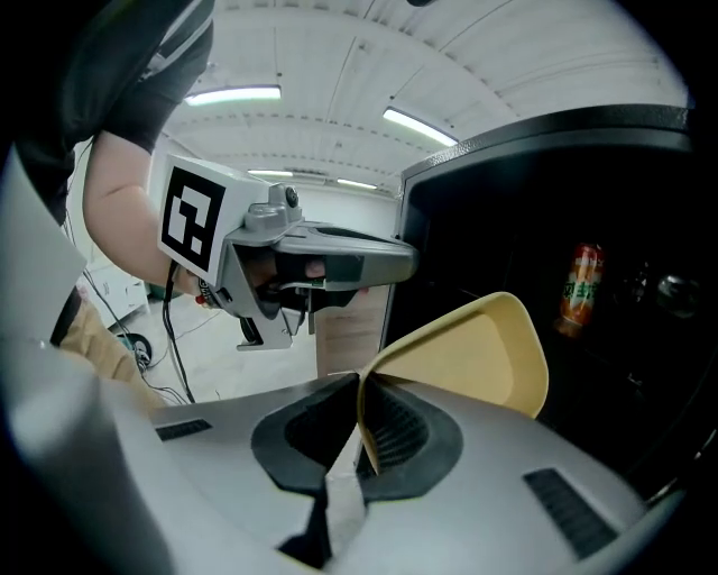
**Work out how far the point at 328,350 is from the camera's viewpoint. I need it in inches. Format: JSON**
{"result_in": 35.3}

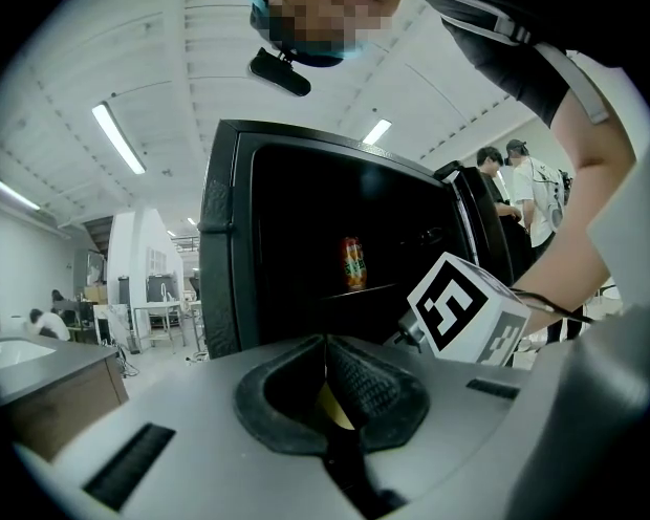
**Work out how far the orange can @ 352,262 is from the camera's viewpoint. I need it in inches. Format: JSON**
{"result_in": 15.6}

